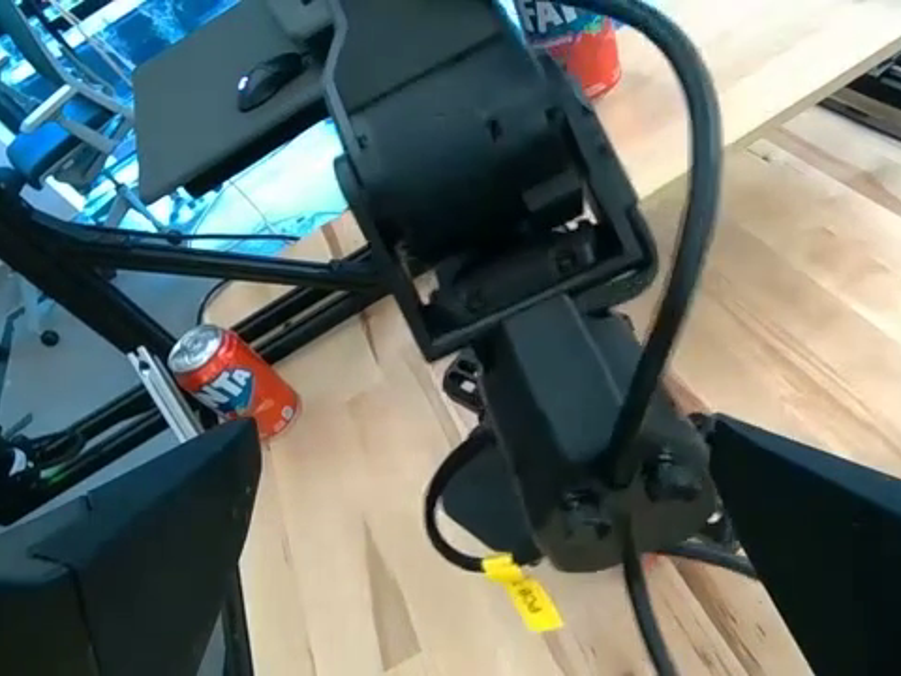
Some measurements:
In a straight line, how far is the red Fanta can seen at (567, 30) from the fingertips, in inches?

16.1 in

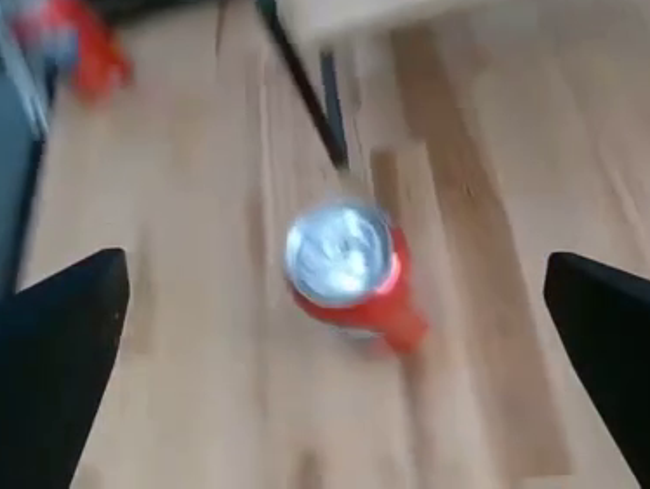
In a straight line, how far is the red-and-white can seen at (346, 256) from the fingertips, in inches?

6.4 in

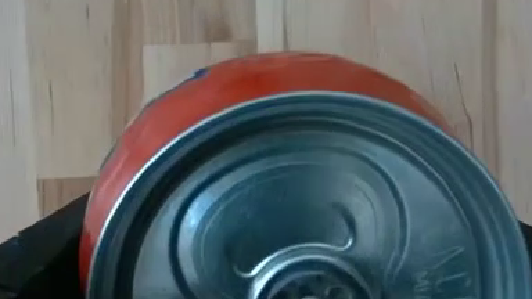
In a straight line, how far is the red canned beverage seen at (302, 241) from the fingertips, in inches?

1.7 in

